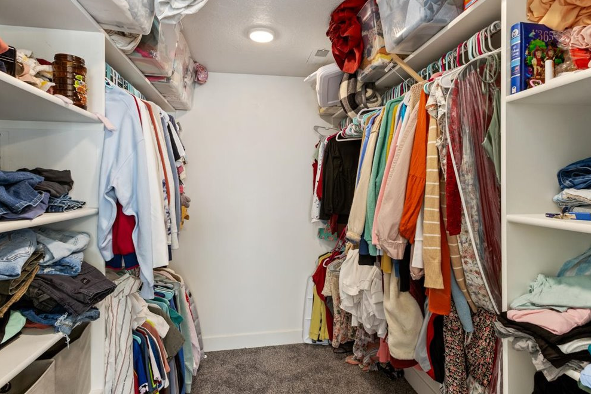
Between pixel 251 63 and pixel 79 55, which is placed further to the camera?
pixel 251 63

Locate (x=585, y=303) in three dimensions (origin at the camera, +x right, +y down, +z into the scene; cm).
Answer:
(78, 28, 85)

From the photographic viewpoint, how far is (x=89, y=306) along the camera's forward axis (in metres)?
0.92

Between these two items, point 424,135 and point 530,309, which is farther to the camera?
point 424,135

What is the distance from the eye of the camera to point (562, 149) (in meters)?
1.00

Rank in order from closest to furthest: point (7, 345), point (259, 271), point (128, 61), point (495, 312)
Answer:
point (7, 345) < point (495, 312) < point (128, 61) < point (259, 271)

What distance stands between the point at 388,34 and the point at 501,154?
2.59ft

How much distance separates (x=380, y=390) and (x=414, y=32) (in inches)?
82.3

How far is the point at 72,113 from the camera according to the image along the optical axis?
3.41ft

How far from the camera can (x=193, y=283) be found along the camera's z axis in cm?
264

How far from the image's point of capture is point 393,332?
149 centimetres

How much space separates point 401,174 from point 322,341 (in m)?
1.97

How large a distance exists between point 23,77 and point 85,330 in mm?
838

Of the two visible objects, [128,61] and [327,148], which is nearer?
[128,61]

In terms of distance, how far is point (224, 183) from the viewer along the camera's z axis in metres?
2.66

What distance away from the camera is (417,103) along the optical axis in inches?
50.5

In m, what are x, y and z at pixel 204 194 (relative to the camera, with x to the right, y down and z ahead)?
(-0.76, -0.03, 2.64)

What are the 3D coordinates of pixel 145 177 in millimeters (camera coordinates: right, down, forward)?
(-572, -78, 1204)

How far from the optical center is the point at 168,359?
64.7 inches

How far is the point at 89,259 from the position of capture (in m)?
1.17

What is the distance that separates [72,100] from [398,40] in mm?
1297

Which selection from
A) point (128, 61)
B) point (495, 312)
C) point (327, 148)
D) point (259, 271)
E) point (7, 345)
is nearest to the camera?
point (7, 345)

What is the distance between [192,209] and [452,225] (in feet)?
6.85
